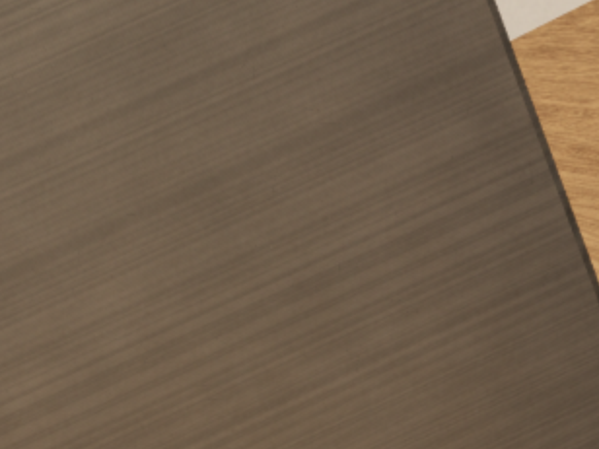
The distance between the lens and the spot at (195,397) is 420 millimeters.
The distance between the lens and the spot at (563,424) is 441 millimeters.
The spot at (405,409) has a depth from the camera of 431 millimeters.
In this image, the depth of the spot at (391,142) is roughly 409 millimeters.
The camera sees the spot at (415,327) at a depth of 425 millimeters.
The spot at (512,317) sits 429 millimeters from the camera.
